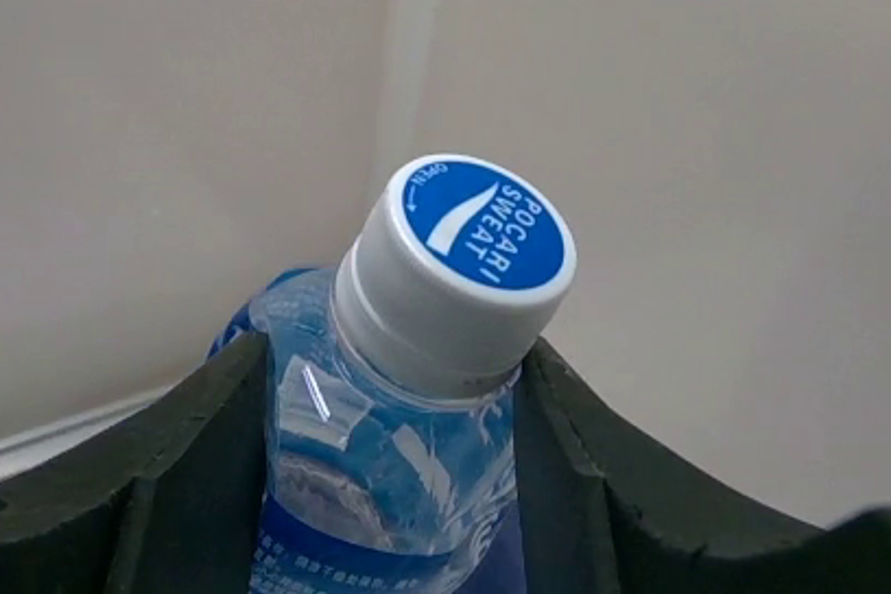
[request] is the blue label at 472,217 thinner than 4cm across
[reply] Yes.
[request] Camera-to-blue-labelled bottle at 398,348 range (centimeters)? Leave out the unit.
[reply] 13
